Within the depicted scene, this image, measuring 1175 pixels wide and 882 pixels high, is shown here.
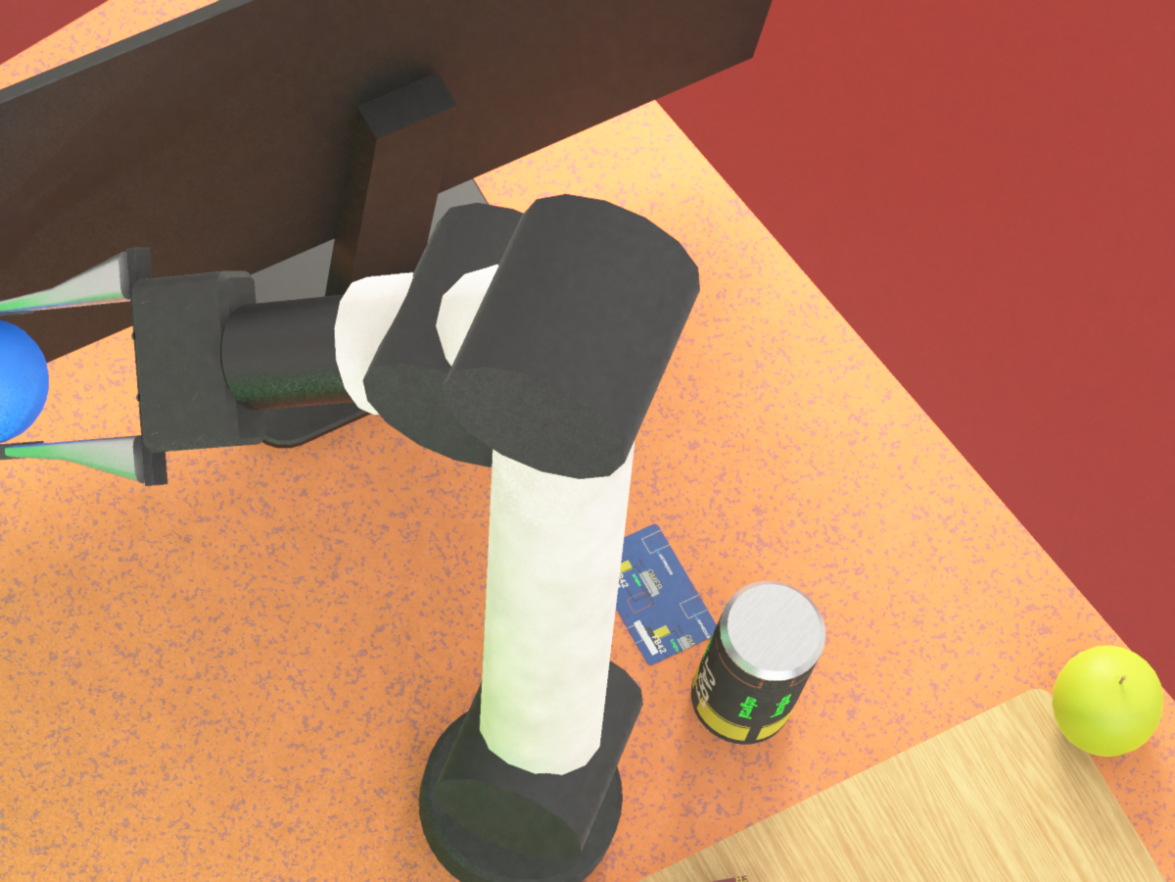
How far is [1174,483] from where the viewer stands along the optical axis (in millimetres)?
3602

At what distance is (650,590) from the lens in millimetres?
2622

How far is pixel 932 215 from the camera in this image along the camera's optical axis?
12.084 ft

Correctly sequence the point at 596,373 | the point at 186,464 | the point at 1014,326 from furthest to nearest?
the point at 1014,326 → the point at 186,464 → the point at 596,373

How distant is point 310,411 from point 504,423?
675 mm

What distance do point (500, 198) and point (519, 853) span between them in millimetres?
492

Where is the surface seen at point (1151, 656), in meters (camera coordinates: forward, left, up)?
(3.529, -0.492, -0.187)

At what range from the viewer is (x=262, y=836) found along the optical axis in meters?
2.52

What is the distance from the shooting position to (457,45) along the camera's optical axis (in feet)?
7.96

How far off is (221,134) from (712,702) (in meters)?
0.49

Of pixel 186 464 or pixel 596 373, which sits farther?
pixel 186 464

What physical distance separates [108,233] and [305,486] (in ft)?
0.94

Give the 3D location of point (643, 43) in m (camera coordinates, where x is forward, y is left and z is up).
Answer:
(2.566, -0.036, 0.252)

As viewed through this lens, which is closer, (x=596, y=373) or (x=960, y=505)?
(x=596, y=373)

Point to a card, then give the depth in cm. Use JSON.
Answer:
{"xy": [659, 598], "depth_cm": 262.0}

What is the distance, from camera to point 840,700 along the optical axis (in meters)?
2.61

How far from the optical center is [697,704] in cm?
257.5

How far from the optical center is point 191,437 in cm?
220.7
